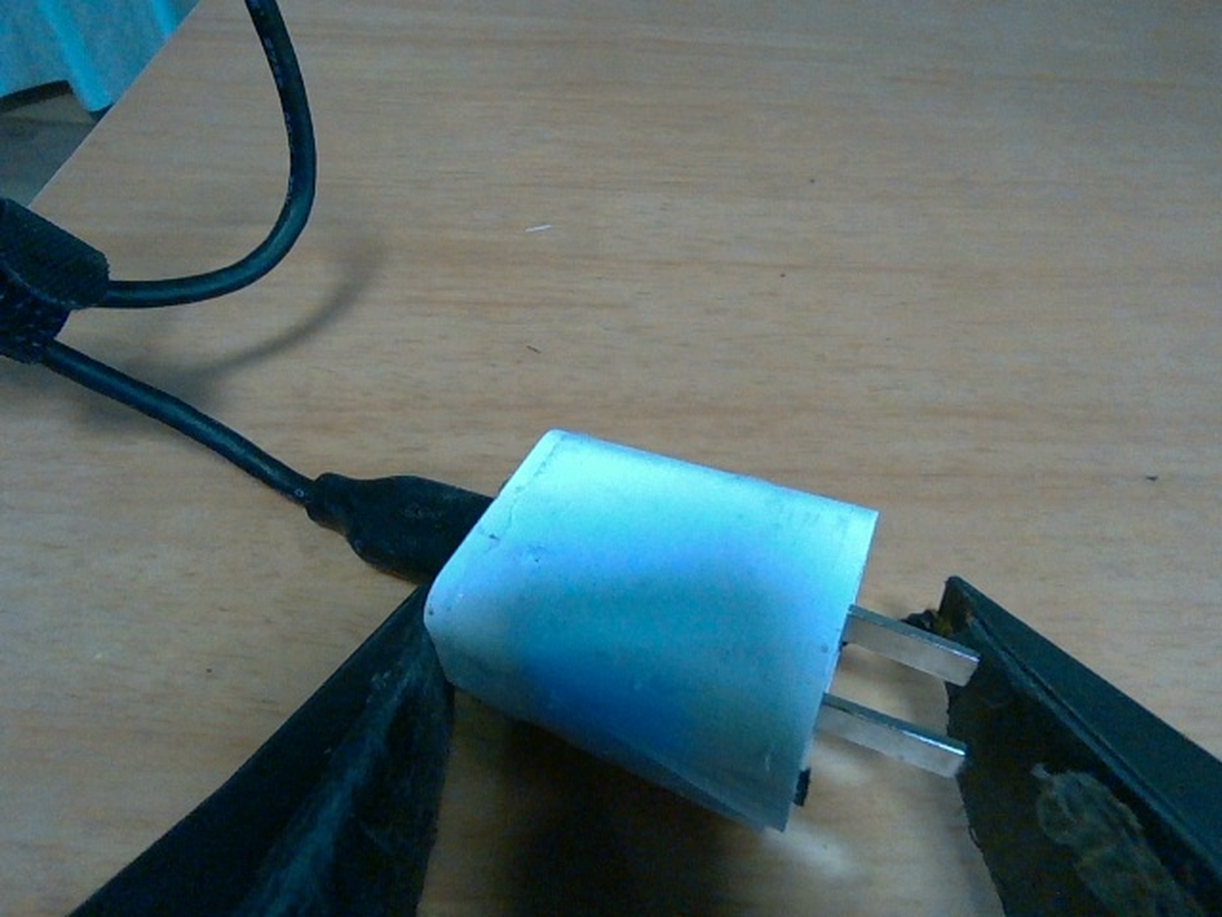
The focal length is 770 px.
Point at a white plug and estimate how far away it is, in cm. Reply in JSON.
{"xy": [646, 606], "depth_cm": 8.7}
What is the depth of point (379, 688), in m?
0.077
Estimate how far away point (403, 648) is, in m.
0.081
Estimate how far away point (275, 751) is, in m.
0.071
